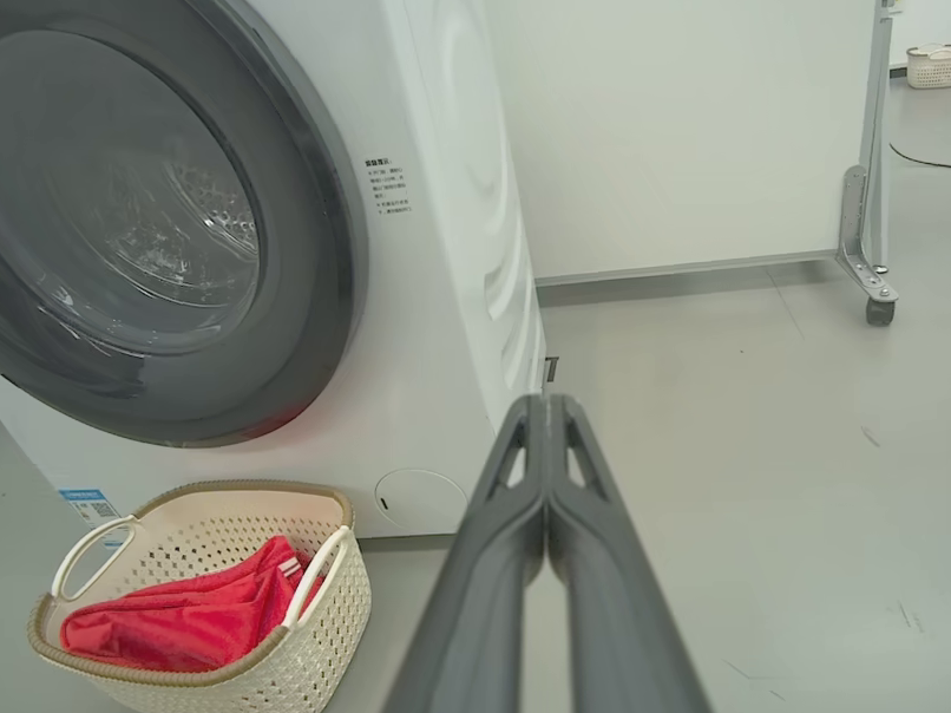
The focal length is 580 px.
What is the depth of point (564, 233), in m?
1.130
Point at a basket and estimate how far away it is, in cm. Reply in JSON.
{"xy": [199, 529], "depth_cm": 71.2}
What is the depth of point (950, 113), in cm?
199.2
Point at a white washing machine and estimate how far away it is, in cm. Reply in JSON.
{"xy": [158, 133], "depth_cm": 49.7}
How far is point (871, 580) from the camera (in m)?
0.598
